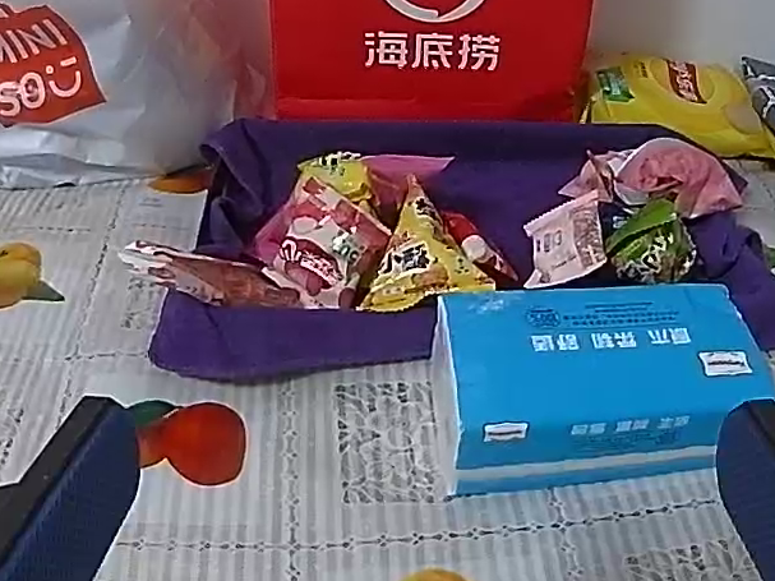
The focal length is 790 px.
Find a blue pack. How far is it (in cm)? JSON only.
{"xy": [608, 379], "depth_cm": 33.7}
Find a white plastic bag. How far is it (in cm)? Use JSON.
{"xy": [33, 5], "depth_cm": 44.4}
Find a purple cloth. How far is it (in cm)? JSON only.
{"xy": [508, 173], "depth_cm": 57.6}
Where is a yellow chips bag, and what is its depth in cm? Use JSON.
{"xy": [686, 97], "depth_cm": 62.9}
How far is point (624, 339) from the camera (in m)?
0.356
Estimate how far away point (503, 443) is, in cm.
32.5
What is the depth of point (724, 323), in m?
0.370
